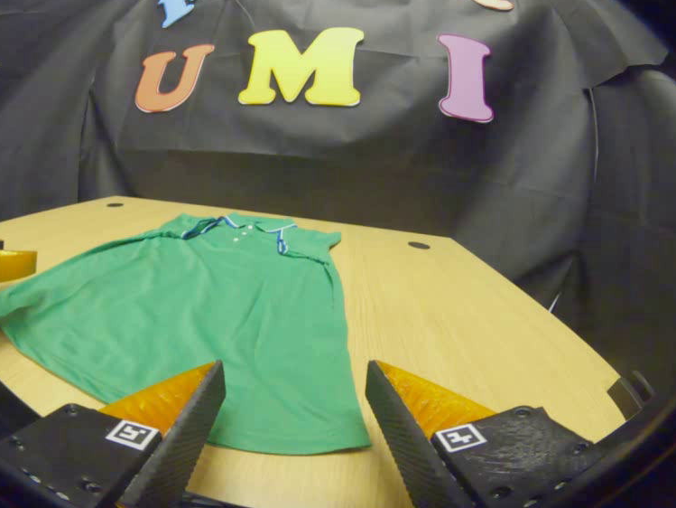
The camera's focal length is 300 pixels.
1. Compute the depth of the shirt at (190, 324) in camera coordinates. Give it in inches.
9.5
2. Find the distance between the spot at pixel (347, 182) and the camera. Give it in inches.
28.8
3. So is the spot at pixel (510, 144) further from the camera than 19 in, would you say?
Yes.
